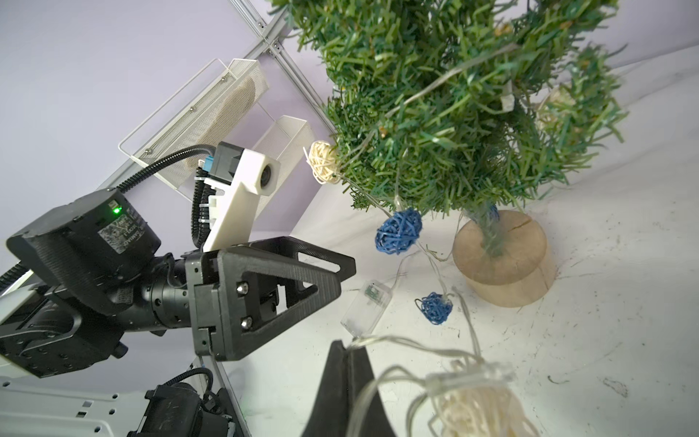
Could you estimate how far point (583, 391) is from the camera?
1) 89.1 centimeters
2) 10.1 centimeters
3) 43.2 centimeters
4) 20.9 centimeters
4
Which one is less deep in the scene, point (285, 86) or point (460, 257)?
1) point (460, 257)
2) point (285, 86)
1
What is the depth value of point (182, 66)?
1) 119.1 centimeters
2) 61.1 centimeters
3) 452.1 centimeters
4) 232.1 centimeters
2
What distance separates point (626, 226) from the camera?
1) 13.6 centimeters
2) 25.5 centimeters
2
